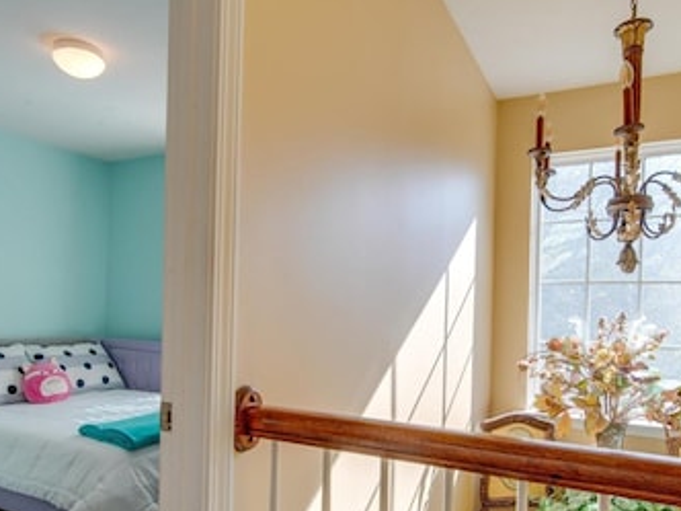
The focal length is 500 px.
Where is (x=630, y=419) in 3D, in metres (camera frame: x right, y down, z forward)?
(1.33, 0.76, 2.11)

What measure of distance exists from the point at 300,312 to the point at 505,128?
2.51 meters

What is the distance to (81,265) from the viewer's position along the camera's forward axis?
4.73m

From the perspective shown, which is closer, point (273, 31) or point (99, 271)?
point (273, 31)

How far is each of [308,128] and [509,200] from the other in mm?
2168

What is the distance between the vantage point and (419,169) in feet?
6.53

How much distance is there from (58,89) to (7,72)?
0.28m

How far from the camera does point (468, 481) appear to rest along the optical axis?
2.40 meters

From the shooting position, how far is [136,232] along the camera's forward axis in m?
4.84

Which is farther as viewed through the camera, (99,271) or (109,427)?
(99,271)

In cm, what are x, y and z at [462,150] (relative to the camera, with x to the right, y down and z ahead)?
(63, -50, 257)

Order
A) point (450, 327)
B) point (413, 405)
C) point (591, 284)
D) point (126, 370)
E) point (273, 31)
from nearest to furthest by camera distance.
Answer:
point (273, 31) → point (413, 405) → point (450, 327) → point (591, 284) → point (126, 370)

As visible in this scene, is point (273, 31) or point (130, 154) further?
point (130, 154)

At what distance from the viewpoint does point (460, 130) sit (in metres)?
2.55

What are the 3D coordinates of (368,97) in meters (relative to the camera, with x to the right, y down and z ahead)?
(0.09, -0.47, 1.61)

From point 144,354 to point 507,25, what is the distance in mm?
3679

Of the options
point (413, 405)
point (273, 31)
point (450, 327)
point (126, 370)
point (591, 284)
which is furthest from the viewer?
point (126, 370)

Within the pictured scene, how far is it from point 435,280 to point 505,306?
3.86 ft

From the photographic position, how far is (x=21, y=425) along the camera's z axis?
2812 mm

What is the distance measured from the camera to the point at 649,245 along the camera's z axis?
2.82 metres

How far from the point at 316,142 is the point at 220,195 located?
16.4 inches

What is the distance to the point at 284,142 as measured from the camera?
3.92 feet

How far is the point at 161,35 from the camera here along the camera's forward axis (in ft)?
8.89
